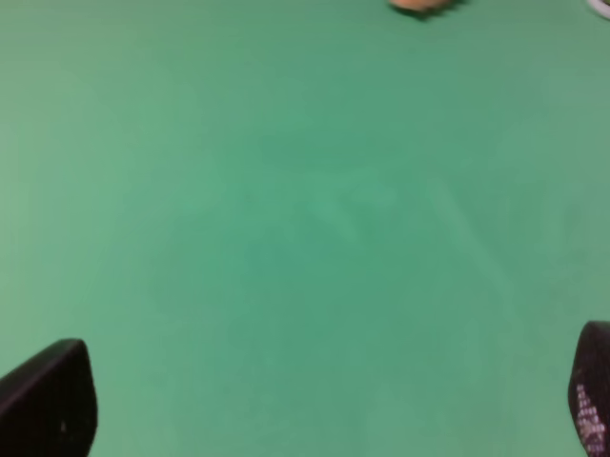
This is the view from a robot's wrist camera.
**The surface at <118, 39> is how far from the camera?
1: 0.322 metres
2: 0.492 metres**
2

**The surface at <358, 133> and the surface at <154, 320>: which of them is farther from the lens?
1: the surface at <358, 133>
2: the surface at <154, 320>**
1

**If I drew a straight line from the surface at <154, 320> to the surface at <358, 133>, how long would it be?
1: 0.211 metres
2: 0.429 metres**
1

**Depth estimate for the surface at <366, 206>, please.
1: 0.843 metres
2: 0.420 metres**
2

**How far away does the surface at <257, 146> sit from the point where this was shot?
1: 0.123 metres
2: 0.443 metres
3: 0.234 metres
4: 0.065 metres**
2

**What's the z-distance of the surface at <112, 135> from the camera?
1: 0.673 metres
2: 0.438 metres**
2

